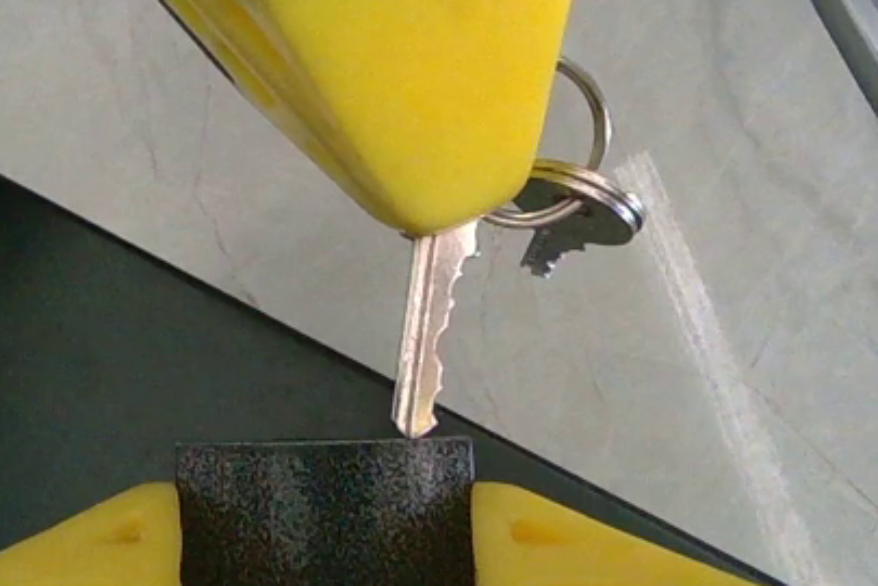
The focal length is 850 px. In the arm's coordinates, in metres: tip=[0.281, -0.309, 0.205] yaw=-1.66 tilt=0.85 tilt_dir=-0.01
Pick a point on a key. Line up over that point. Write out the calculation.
Key: pixel (428, 324)
Where the gripper would land: (330, 540)
Gap right in the image ≈ 0.012 m
Gap up in the image ≈ 0.024 m
Image right, in the arm's axes = (cos(yaw), sin(yaw)) = (cos(-1.66), sin(-1.66)) = (-0.089, -0.996)
Image up, in the arm's axes = (-sin(yaw), cos(yaw)) = (0.996, -0.089)
Move = gap right × image right + gap up × image up = 0.012 × (-0.089, -0.996) + 0.024 × (0.996, -0.089) = (0.023, -0.014) m
New position = tip + move = (0.281, -0.309) + (0.023, -0.014) = (0.304, -0.323) m
Length of the move = √(0.023² + (-0.014)²) = 0.027 m
Lined up already (within 0.02 m)? 0.027 ≥ 0.02, so no
